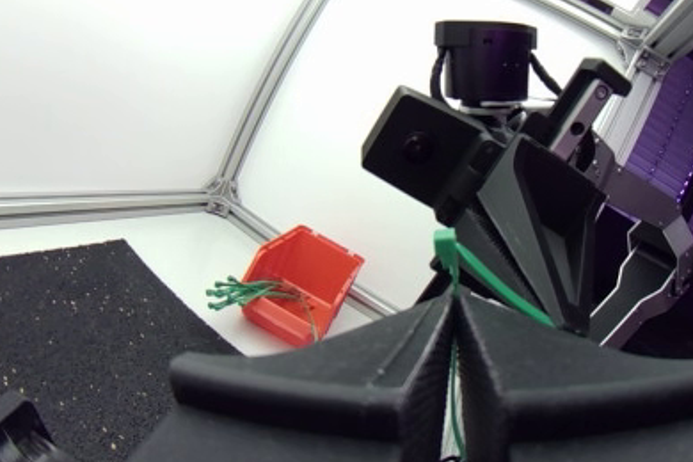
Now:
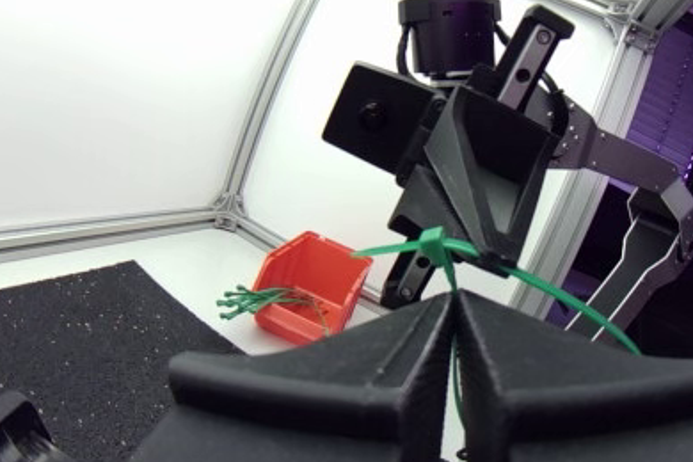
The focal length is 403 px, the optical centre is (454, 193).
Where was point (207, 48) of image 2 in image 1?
[216, 30]
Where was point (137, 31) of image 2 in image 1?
[149, 6]
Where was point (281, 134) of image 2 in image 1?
[282, 125]
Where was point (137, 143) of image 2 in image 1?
[137, 119]
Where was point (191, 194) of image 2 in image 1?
[184, 177]
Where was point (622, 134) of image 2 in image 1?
[624, 158]
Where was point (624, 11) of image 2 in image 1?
[638, 36]
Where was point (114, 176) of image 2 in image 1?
[111, 151]
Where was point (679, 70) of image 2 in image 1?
[681, 95]
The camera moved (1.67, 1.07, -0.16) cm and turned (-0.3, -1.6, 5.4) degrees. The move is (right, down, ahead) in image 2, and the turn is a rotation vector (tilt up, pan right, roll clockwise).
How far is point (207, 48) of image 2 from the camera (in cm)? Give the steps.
Same point in image 1: (216, 30)
Lens distortion: too large to triangulate
Depth ≈ 64.7 cm
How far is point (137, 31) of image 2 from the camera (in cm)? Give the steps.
Same point in image 1: (149, 6)
Lens distortion: too large to triangulate
Depth ≈ 46.6 cm
